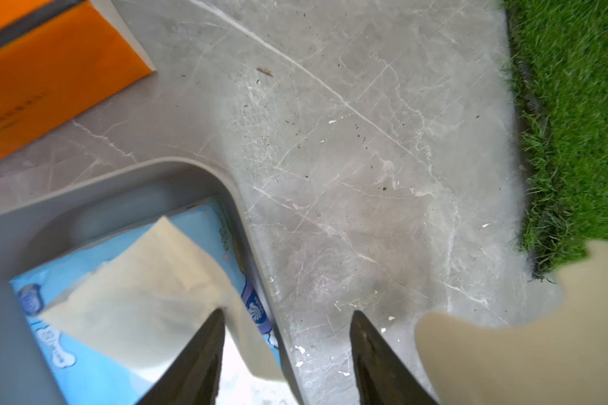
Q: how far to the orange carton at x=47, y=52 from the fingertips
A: 142 mm away.
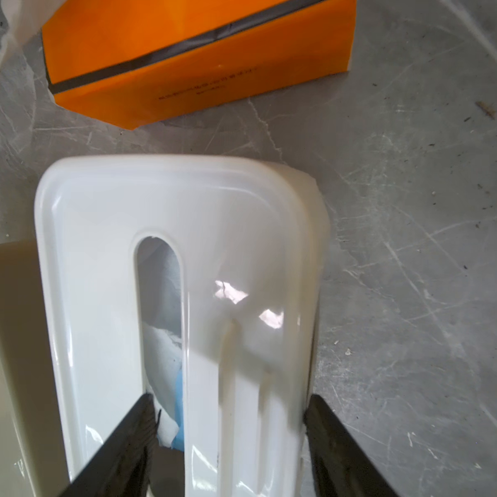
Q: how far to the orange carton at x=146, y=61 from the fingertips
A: 150 mm away.
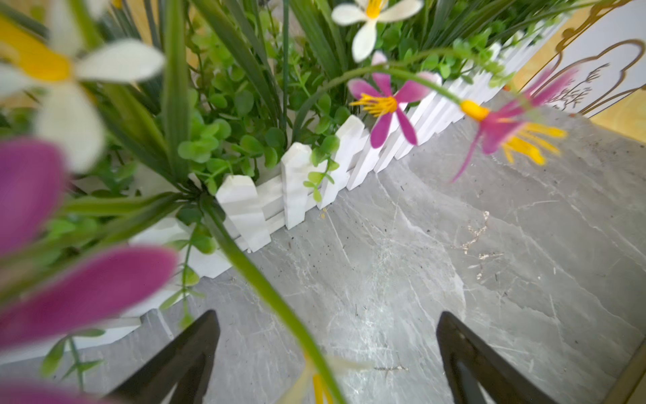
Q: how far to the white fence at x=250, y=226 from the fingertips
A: 80 mm away.
